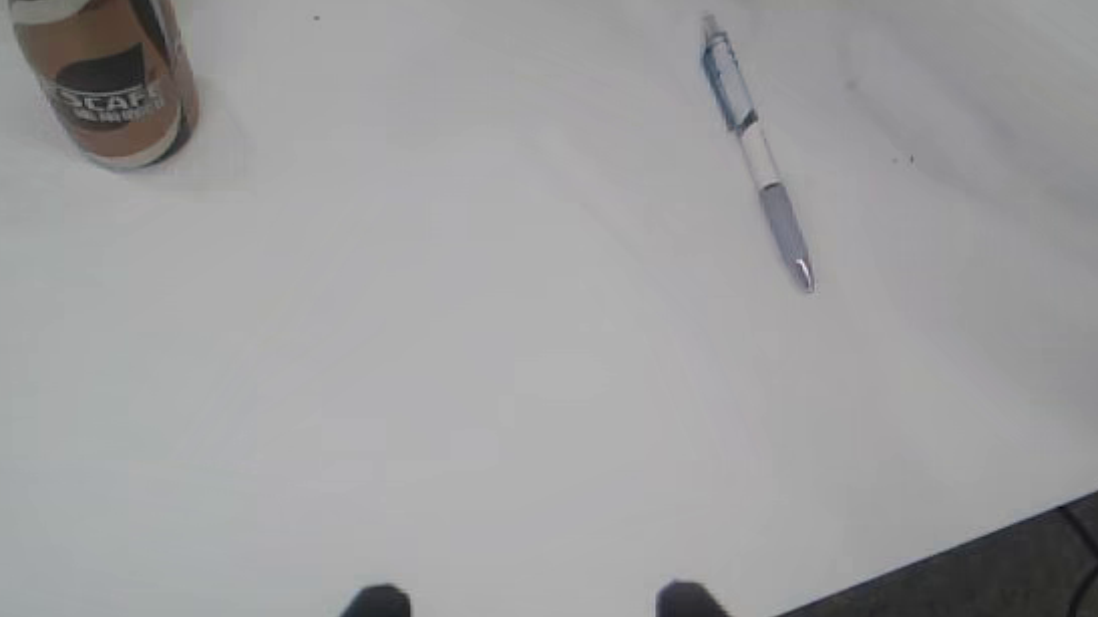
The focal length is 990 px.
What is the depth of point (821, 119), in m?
0.495
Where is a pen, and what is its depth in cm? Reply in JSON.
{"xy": [757, 147], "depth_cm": 47.8}
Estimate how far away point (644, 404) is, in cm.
44.4
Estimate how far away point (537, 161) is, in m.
0.464
